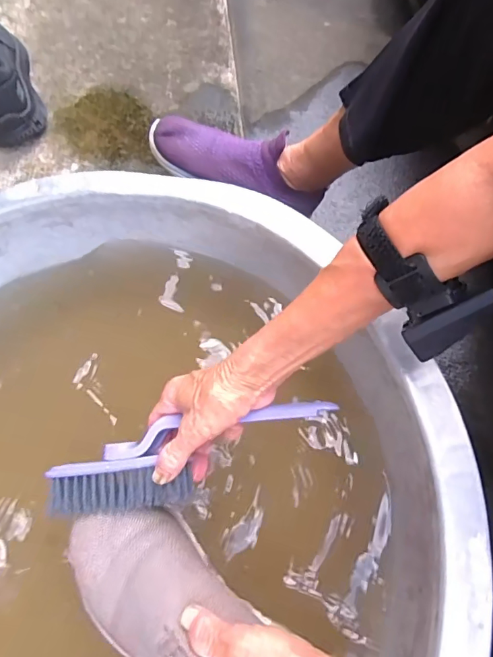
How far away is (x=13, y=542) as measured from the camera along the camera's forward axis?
45.1cm

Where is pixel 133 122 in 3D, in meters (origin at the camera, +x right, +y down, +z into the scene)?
(-0.174, -0.325, 0.705)

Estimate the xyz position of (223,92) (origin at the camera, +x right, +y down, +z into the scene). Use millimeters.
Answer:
(-35, -382, 710)

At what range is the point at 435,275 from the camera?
0.919ft

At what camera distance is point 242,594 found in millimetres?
406

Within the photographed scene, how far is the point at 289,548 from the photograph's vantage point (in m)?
0.433

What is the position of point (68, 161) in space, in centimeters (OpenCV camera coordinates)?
(-26.4, -25.4, 69.0)

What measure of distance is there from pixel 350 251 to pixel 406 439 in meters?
0.177

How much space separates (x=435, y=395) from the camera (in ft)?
1.189

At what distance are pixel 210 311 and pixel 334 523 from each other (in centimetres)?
25.4

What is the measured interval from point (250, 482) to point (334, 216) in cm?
49.6

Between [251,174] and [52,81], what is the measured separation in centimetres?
42.5

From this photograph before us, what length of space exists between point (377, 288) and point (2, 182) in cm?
62.6

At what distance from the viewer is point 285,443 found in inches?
18.32

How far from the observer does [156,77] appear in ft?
2.387

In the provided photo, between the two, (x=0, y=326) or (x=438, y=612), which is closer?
(x=438, y=612)

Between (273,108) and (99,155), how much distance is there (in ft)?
1.237

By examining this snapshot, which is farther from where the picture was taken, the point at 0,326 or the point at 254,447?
the point at 0,326

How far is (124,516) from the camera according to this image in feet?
1.359

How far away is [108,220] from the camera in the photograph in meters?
0.478

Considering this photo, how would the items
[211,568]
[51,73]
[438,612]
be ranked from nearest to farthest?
1. [438,612]
2. [211,568]
3. [51,73]

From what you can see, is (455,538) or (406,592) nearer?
(455,538)

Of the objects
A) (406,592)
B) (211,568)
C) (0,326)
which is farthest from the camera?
(0,326)
